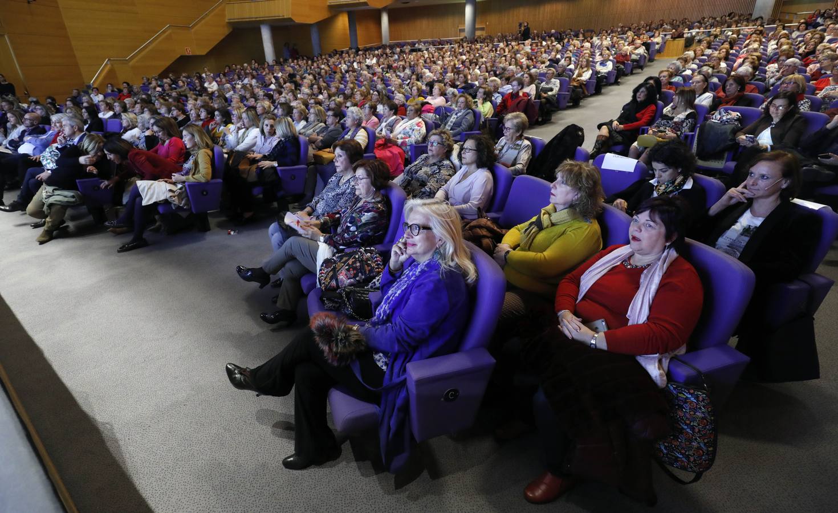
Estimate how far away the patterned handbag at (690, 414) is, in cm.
121.2
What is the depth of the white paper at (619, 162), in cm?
252.3
